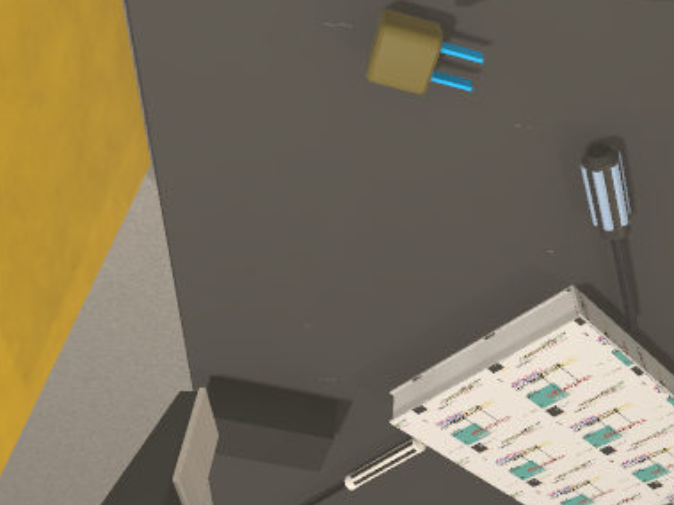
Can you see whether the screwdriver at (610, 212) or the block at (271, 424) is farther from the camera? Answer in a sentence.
Out of the screwdriver at (610, 212) and the block at (271, 424), the one further from the camera is the block.
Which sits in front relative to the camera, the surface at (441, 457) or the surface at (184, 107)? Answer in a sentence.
Checking the surface at (441, 457) against the surface at (184, 107), the one with less depth is the surface at (184, 107).
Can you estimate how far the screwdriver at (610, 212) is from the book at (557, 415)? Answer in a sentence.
The segment joining the book at (557, 415) and the screwdriver at (610, 212) has a length of 0.148 metres.
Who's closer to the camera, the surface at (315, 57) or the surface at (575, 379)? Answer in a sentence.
Of the surface at (315, 57) and the surface at (575, 379), the camera is closer to the surface at (315, 57).
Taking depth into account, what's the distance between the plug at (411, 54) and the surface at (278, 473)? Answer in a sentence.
The 3D distance between the plug at (411, 54) and the surface at (278, 473) comes to 0.347 metres.
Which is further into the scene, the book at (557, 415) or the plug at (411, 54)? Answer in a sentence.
Ranking the book at (557, 415) and the plug at (411, 54) by depth, the farther comes out as the book.
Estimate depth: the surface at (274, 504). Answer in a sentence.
From the look of it, the surface at (274, 504) is 0.533 metres from the camera.
